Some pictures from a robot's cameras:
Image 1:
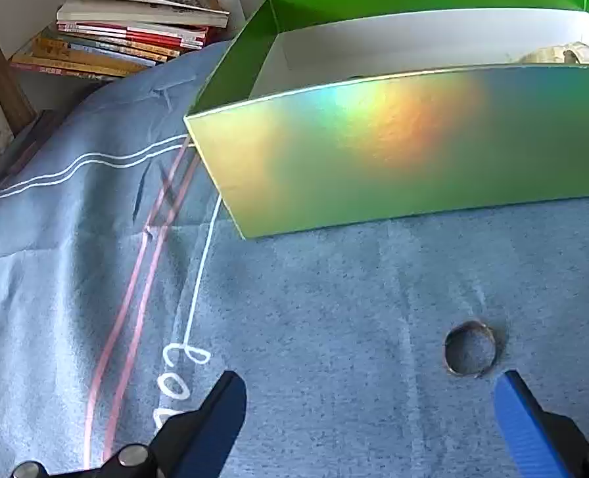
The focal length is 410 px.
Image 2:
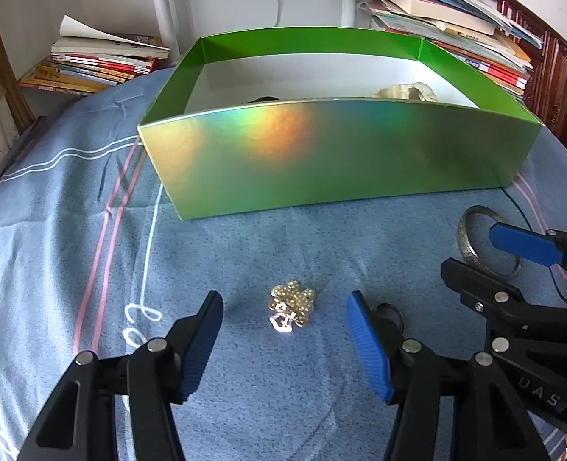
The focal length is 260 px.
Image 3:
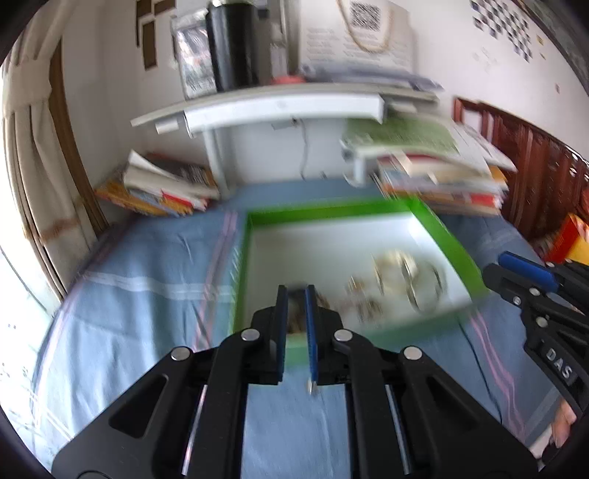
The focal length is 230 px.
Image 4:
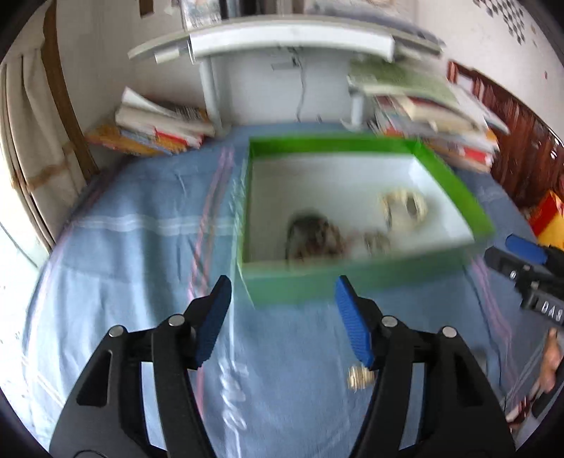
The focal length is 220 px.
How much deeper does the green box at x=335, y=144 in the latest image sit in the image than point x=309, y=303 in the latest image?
The green box at x=335, y=144 in the latest image is 9.1 centimeters farther back.
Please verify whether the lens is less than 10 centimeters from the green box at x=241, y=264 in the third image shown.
no
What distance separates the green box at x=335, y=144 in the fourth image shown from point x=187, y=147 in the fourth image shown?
Roughly 30.3 centimeters in a straight line.
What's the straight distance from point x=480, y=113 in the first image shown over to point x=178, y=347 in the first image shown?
About 15.9 centimeters.
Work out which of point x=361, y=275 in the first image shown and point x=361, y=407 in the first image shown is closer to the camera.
Pretty sure it's point x=361, y=407 in the first image shown.
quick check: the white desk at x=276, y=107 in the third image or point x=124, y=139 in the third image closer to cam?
It looks like the white desk at x=276, y=107 in the third image is nearer.
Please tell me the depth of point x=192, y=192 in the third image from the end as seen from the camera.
About 14.2 centimeters from the camera.
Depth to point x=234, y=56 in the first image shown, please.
Approximately 20.8 centimeters.
